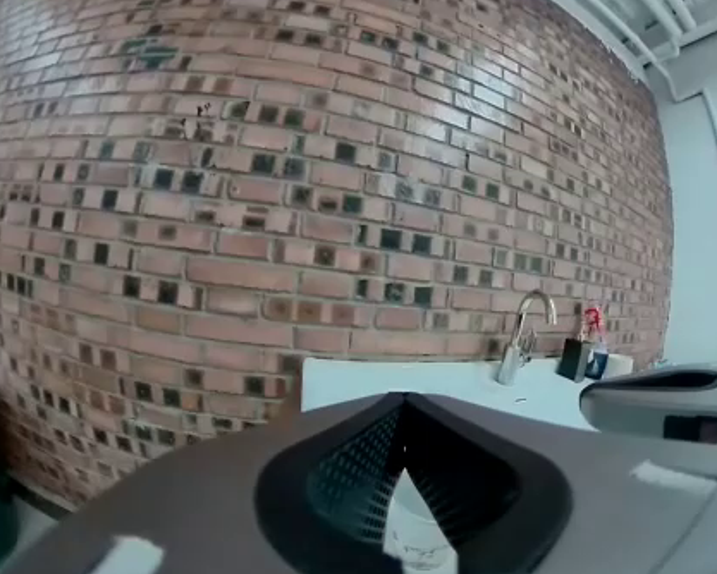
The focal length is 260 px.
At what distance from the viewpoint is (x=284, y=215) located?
541 mm

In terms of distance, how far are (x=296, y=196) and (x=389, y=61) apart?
0.448 m

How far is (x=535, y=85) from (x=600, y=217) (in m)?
0.552

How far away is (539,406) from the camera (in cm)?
50.5

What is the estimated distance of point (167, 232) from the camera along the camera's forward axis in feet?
1.656

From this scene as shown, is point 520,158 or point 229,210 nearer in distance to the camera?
point 229,210

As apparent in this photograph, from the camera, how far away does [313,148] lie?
21.06 inches

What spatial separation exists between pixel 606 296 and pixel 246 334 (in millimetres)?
1191

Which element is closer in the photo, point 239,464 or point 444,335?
point 239,464

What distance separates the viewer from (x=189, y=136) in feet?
1.607

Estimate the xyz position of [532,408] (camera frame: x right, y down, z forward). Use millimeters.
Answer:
(397, 298, 501)

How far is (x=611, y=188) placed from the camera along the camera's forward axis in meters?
0.697

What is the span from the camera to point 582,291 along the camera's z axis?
0.695 m

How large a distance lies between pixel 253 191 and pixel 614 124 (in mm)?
1472

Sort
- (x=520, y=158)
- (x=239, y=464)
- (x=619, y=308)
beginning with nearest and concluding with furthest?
(x=239, y=464) < (x=520, y=158) < (x=619, y=308)

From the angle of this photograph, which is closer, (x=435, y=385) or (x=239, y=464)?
(x=239, y=464)

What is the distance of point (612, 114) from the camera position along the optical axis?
68.5cm

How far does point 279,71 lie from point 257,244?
42.3cm

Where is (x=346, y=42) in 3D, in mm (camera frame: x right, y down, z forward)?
(-56, -634, 515)

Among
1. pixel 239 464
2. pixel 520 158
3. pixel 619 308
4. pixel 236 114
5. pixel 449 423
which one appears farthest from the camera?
pixel 619 308

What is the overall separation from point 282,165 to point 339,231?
0.191 meters

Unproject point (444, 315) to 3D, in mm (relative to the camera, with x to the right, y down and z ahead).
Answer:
(211, 73, 618)

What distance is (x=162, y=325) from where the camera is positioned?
52.0cm
